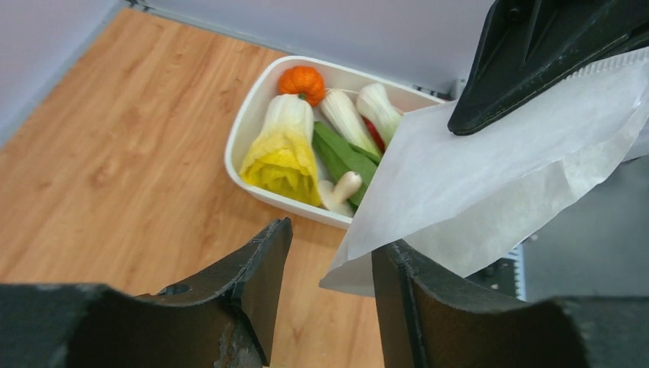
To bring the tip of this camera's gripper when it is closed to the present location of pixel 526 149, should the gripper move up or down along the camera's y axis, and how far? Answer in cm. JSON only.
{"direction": "up", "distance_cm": 3.2}

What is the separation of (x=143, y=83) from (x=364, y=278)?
0.610m

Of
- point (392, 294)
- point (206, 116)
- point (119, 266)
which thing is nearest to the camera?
point (392, 294)

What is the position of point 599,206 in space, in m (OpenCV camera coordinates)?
(0.516, 0.037, 0.627)

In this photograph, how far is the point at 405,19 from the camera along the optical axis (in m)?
0.646

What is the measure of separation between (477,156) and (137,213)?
493 mm

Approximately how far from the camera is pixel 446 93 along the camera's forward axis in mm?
758

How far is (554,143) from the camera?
0.116 meters

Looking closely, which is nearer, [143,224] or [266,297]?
[266,297]

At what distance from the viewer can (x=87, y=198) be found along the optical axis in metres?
0.482

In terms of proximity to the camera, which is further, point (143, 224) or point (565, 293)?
point (565, 293)

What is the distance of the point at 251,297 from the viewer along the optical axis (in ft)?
0.277

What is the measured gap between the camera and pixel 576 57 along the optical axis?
0.423 ft

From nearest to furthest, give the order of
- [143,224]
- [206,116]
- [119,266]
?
1. [119,266]
2. [143,224]
3. [206,116]

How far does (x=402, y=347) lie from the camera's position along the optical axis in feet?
0.284

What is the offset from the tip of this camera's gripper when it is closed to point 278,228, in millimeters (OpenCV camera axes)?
(-19, -1, -20)

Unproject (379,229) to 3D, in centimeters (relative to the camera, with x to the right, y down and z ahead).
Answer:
(2.0, 1.7, 13.4)

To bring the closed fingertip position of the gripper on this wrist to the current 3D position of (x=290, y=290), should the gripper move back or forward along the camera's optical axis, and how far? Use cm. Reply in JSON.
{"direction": "forward", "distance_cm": 32.1}

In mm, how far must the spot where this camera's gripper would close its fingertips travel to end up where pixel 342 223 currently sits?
322

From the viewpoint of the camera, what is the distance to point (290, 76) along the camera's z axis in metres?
0.552

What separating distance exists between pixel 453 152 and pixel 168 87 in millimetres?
591

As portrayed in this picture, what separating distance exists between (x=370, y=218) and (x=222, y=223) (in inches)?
15.72

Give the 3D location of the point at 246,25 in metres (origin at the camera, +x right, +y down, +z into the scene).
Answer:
(-0.184, -0.355, 0.724)

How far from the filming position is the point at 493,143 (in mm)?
135

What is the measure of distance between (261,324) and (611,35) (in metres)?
0.163

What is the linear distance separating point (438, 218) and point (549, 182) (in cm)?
3.9
